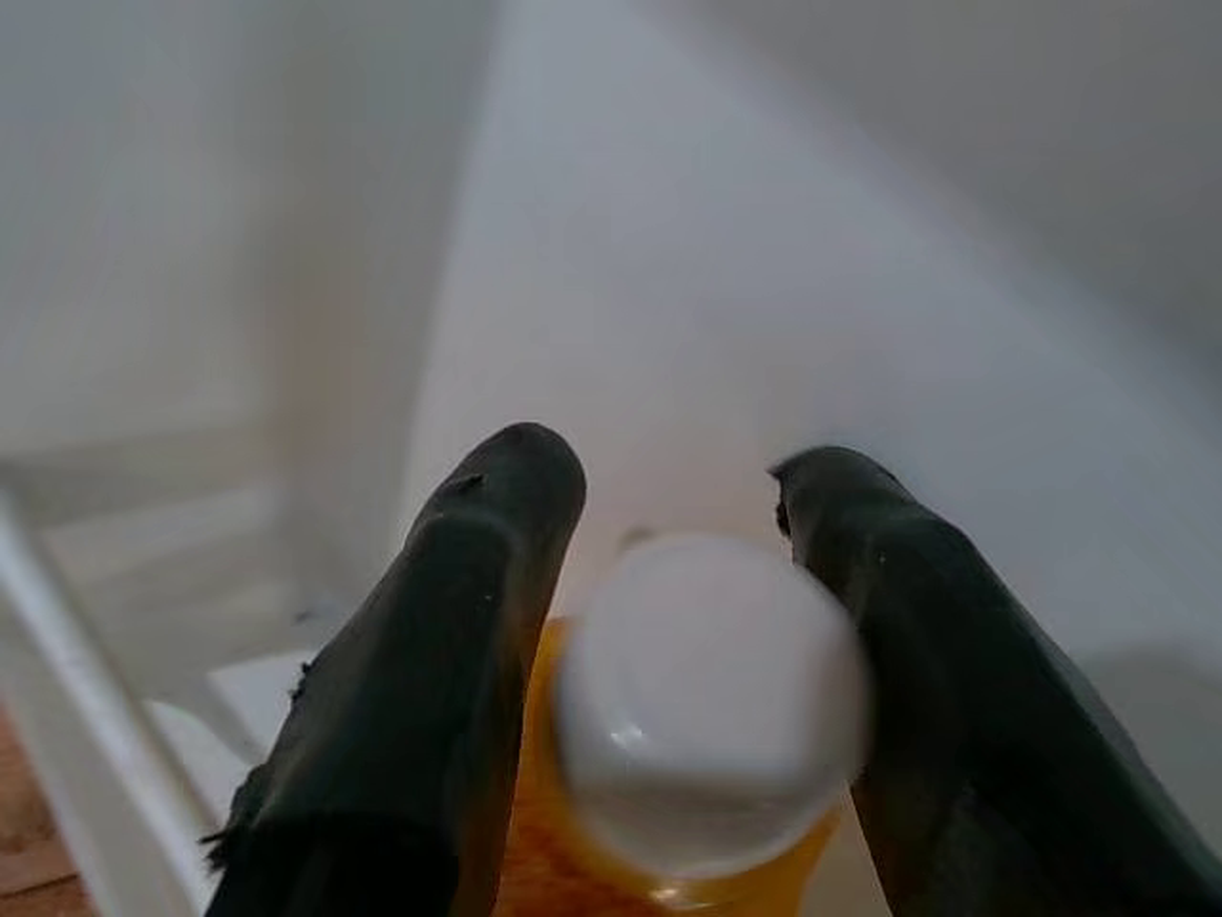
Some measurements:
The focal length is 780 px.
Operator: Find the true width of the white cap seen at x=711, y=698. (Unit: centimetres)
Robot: approximately 2.9 cm
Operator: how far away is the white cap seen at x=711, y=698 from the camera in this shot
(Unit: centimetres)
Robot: approximately 6.7 cm
